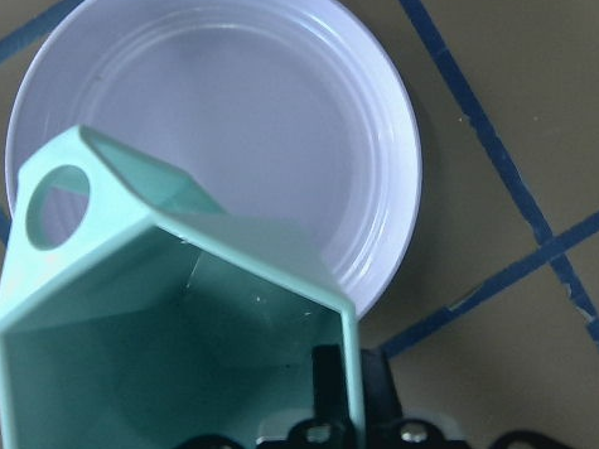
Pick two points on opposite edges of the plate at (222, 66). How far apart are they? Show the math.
Real size ≈ 19.7 cm
Edge pixels: (38, 53), (420, 174)
Size in pixels = √((420 - 38)² + (174 - 53)²) = 401 px
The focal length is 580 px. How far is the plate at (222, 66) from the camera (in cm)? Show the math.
Distance from the camera = focal length × real size / size in pixels = 580 × 19.7 / 401 = 28.5 cm
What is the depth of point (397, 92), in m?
0.285
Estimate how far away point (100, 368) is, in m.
0.166
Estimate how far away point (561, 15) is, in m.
0.301
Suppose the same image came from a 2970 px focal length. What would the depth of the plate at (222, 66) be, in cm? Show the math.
Distance from the camera = focal length × real size / size in pixels = 2970 × 19.7 / 401 = 145.9 cm
